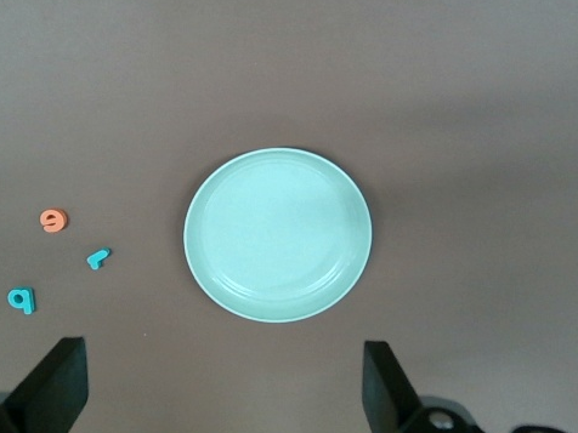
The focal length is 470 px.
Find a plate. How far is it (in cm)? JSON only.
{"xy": [277, 223], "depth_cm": 51.4}
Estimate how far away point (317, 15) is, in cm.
46.1
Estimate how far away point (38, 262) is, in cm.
52.6
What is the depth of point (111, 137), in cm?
48.9
